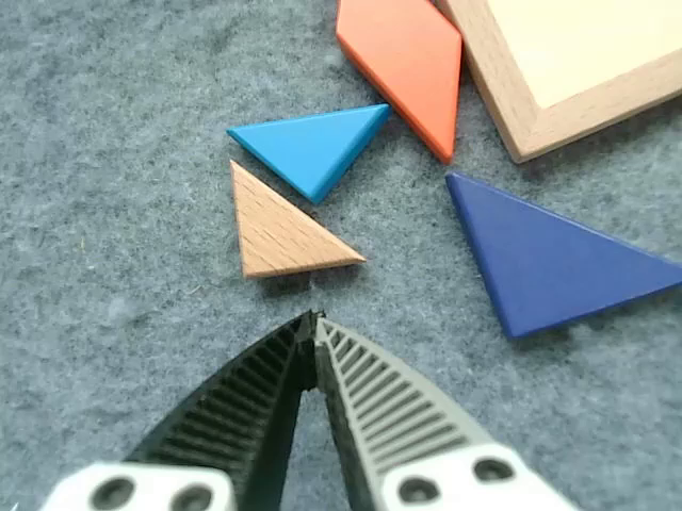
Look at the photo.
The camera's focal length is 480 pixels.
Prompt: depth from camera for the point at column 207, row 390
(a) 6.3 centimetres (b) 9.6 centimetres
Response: (b)

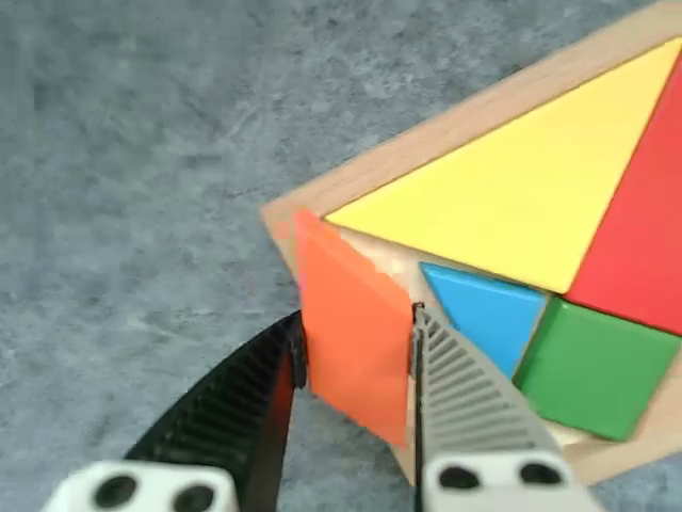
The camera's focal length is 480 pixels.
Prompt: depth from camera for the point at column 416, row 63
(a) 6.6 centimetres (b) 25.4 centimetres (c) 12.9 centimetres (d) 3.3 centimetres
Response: (c)

